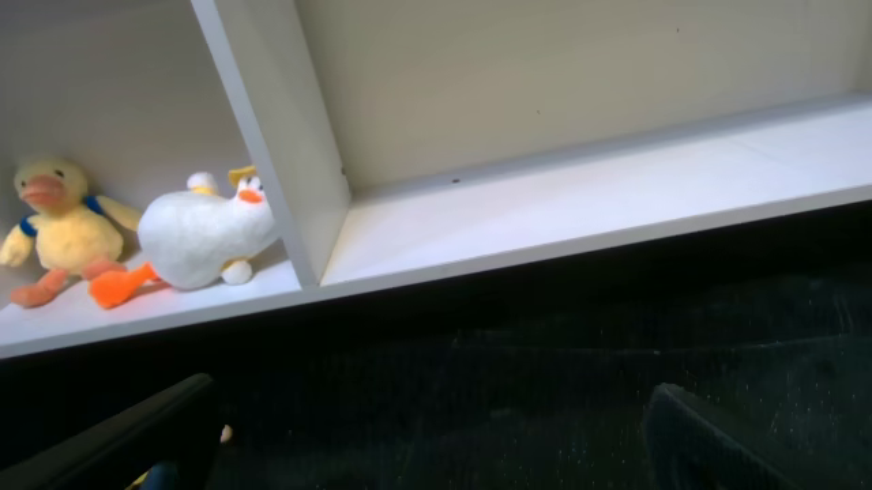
Q1. If the gripper swept sideways toward the yellow plush duck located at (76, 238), which of its sides, left or right, would the gripper reach last, as seen from the camera?
A. left
B. right
A1. A

Q2. Suppose a toy car drives from the white duck plush straight to the photo's left side. Does it have to cross the middle of the photo?
A. no
B. yes
A2. A

Q3. Is a right pan the correct fix for the yellow plush duck being off-centre?
A. yes
B. no
A3. B

Q4. Sliding the white duck plush straight sideways out of the frame, which way is the longer trip, left or right?
A. right
B. left
A4. A

